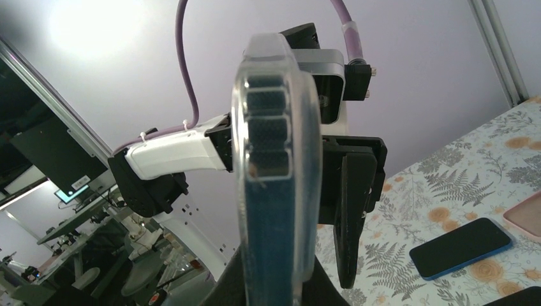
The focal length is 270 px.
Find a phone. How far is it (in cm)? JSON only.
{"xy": [478, 240], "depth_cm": 45.4}
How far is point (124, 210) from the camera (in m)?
0.991
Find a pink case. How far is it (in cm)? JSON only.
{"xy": [523, 215], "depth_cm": 44.6}
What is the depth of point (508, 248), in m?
0.423
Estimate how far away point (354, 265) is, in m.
0.141
